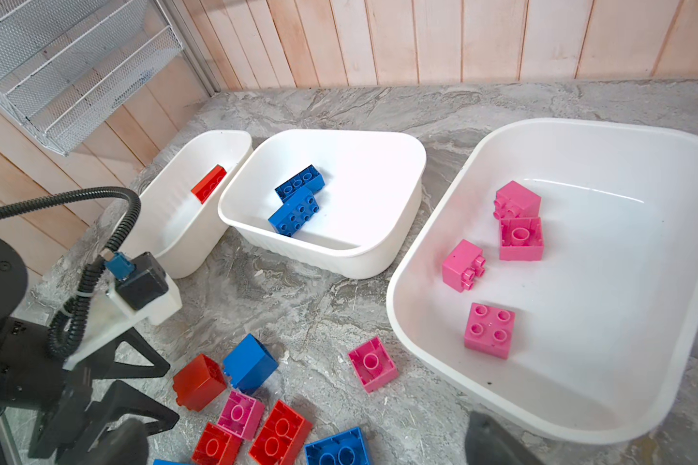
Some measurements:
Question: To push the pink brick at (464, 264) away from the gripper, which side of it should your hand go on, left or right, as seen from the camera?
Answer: left

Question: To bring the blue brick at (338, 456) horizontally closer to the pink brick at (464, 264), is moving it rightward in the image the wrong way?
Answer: no

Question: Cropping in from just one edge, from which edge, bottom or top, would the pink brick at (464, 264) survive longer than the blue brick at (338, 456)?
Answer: bottom

